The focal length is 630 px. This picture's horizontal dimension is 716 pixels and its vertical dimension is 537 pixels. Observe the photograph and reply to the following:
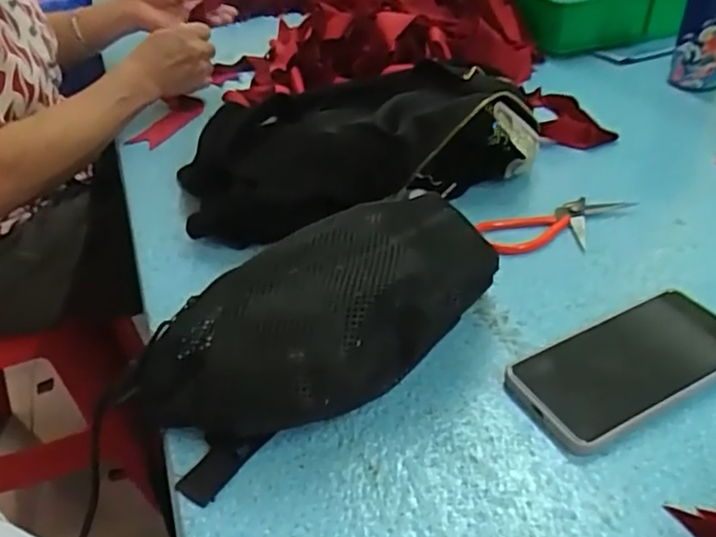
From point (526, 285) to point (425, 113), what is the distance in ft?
0.599

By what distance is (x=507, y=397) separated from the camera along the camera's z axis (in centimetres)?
41.1

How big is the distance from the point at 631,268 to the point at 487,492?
24.8cm

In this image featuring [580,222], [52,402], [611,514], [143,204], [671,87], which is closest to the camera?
[611,514]

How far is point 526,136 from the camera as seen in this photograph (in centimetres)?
60.2

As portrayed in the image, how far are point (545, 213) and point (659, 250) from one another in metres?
0.101

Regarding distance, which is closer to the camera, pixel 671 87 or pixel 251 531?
pixel 251 531

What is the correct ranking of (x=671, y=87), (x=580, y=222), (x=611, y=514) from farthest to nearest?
(x=671, y=87)
(x=580, y=222)
(x=611, y=514)

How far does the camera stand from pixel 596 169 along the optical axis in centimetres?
63.6

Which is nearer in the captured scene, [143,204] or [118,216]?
[143,204]

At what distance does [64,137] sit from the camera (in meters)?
0.629

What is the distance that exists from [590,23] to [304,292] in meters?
0.690

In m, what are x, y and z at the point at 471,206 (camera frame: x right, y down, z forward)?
(0.105, -0.058, 0.582)

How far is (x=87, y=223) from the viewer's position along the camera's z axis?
78.4 centimetres

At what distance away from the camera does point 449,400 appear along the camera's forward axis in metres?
0.412

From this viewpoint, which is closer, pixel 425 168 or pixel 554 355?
pixel 554 355

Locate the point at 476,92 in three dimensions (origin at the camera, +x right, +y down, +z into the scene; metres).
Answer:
(0.109, -0.161, 0.573)

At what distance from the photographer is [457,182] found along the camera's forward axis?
0.610 m

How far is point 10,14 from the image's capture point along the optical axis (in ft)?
2.273

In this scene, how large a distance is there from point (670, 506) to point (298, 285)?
247 millimetres

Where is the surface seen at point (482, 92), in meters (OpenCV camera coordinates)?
(0.115, -0.163, 0.579)

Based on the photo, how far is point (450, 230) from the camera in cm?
47.6

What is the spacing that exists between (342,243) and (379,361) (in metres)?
0.082
